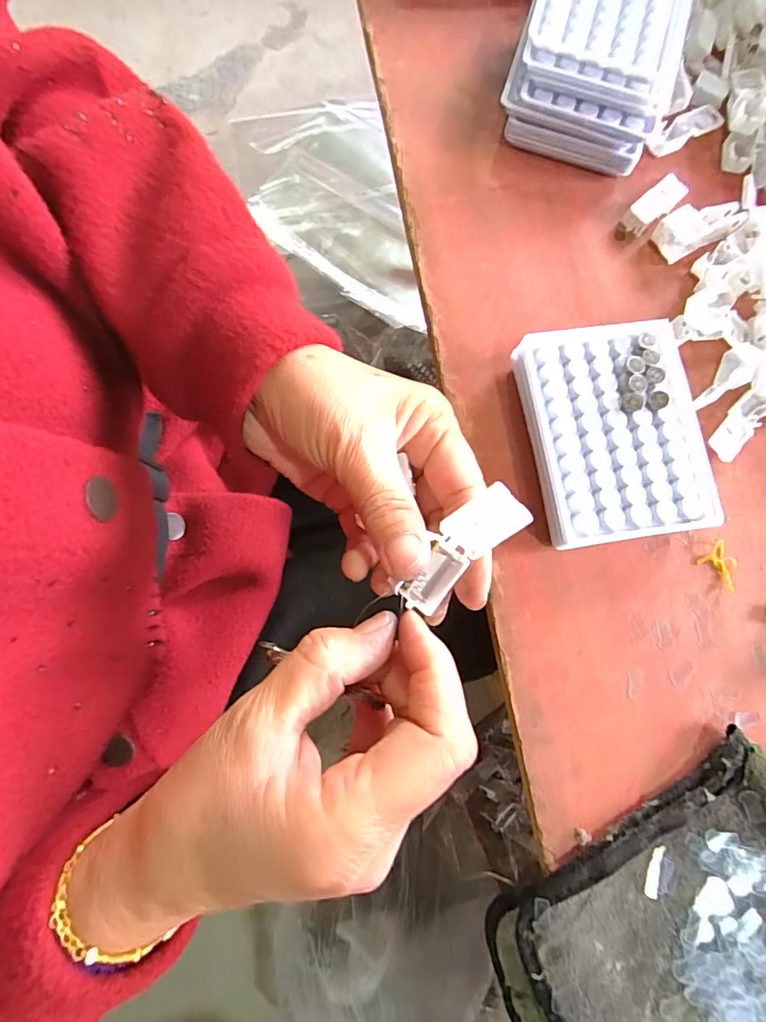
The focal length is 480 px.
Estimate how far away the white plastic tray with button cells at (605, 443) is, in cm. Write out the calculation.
Endpoints: (589, 327), (636, 539)
True span ≈ 13.2 cm
Apparent span = √((636 - 589)² + (539 - 327)²) = 217 px
Depth = focal length · true span / apparent span = 480 · 13.2 / 217 = 29.2 cm
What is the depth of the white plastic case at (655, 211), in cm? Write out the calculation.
Endpoints: (614, 236), (682, 182)
True span ≈ 6.1 cm
Apparent span = √((682 - 614)² + (236 - 182)²) = 87 px
Depth = focal length · true span / apparent span = 480 · 6.1 / 87 = 33.7 cm
